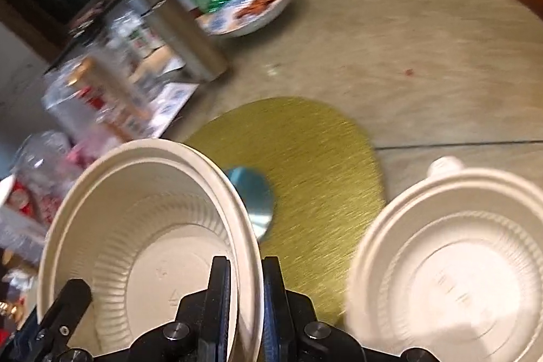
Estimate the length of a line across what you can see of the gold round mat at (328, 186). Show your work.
Actual span ~ 12.1 cm
Edges: (269, 227), (375, 155)
Apparent span = sqrt((375 - 269)**2 + (227 - 155)**2) = 128 px
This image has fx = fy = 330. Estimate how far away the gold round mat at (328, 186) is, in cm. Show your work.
Distance from the camera = focal length * actual span / apparent span = 330 * 12.1 / 128 = 31.2 cm
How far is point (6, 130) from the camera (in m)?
1.530
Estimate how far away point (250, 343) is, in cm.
9.8
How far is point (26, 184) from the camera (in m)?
0.491
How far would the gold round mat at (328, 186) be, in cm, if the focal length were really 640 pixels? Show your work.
Distance from the camera = focal length * actual span / apparent span = 640 * 12.1 / 128 = 60.5 cm
